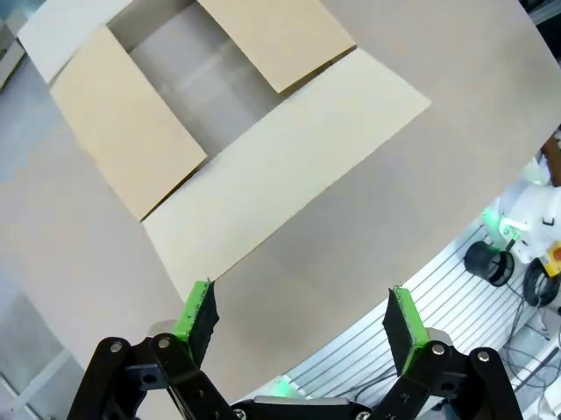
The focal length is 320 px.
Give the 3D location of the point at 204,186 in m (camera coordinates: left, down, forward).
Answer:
(0.087, -0.032, 0.357)

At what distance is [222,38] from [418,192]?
0.399m

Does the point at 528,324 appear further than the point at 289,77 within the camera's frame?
Yes

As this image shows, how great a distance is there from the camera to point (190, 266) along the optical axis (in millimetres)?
327

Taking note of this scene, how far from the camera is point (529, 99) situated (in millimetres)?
464

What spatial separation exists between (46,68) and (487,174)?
729 mm

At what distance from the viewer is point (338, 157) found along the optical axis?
31.2cm

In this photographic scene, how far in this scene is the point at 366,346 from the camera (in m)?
0.663

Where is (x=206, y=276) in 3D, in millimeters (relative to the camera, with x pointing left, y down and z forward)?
(76, 64, 317)

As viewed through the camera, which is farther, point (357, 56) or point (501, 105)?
point (501, 105)

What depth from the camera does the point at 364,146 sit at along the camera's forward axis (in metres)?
0.307

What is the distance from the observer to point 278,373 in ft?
1.702

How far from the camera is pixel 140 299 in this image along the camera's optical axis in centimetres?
49.1

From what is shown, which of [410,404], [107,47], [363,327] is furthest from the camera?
[363,327]

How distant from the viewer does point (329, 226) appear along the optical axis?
1.591 ft

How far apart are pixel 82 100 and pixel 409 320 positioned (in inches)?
16.68

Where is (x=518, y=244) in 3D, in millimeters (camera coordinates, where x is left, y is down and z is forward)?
(-557, 70, 595)

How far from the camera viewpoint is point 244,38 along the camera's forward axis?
329 mm

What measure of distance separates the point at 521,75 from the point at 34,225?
3.231 feet

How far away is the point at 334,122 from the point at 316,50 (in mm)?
97

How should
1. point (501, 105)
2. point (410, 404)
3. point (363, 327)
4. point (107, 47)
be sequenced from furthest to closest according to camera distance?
point (363, 327) > point (501, 105) > point (107, 47) > point (410, 404)

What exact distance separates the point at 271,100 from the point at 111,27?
26.4cm

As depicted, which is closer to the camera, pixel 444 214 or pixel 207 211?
pixel 207 211
